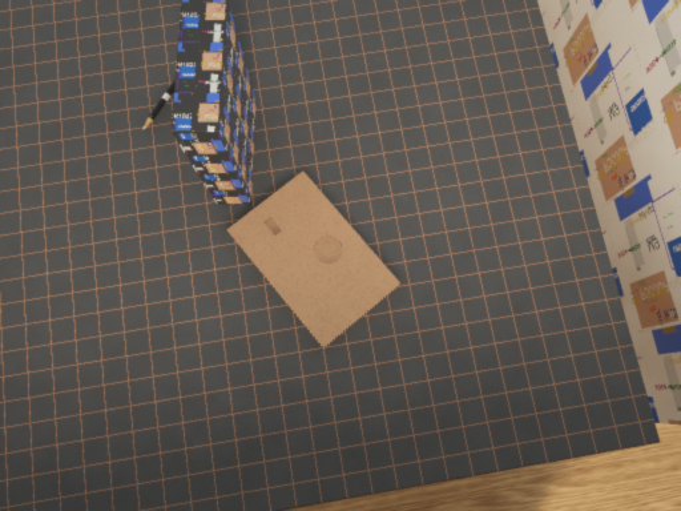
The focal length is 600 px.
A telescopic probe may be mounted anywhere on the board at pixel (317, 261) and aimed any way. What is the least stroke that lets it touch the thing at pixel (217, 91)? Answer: 0.010 m
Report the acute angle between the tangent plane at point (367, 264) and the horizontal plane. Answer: 0°
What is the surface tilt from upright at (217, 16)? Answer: 89°
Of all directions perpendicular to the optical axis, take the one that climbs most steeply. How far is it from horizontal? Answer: 13°
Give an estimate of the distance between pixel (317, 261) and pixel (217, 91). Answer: 0.261 m
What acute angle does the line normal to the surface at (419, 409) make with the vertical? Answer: 0°
